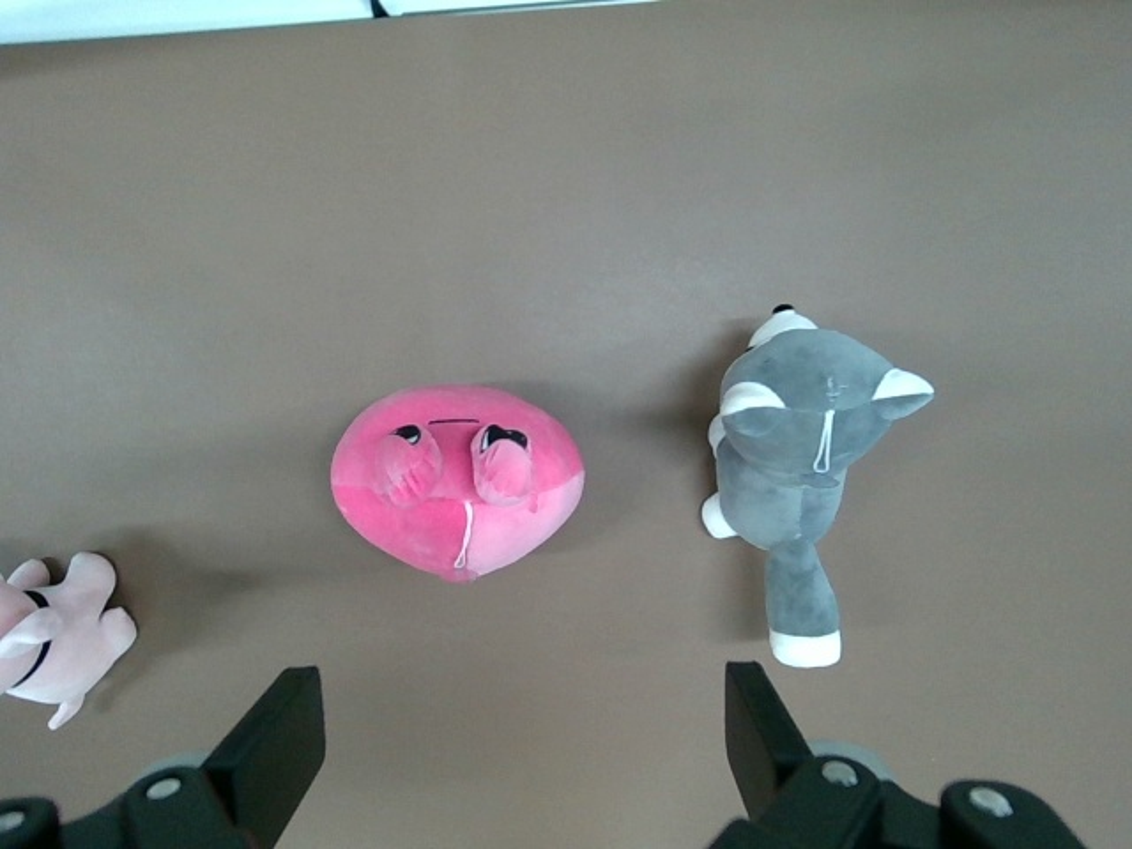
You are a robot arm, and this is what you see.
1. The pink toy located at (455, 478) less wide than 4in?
No.
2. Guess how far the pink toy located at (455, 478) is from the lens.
445mm.
